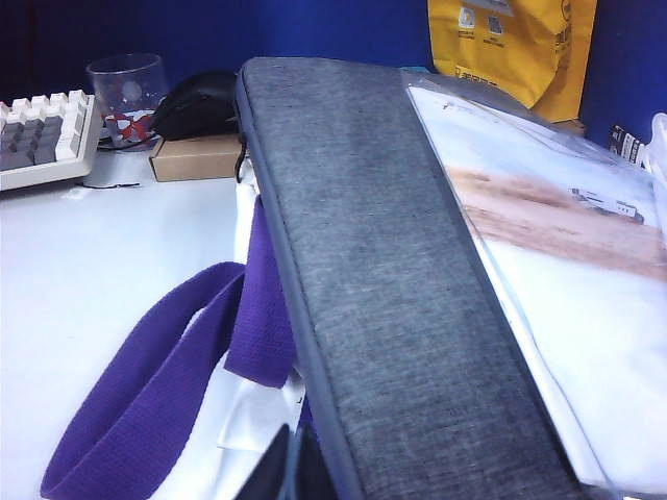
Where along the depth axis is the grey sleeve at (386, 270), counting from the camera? 206 millimetres.
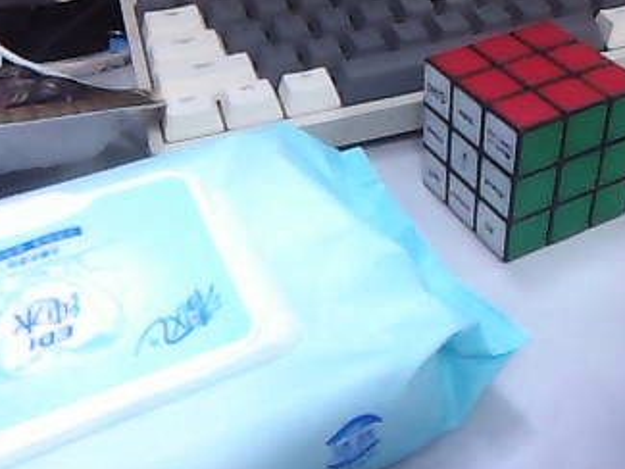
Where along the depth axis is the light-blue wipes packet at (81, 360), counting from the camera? 214 millimetres.
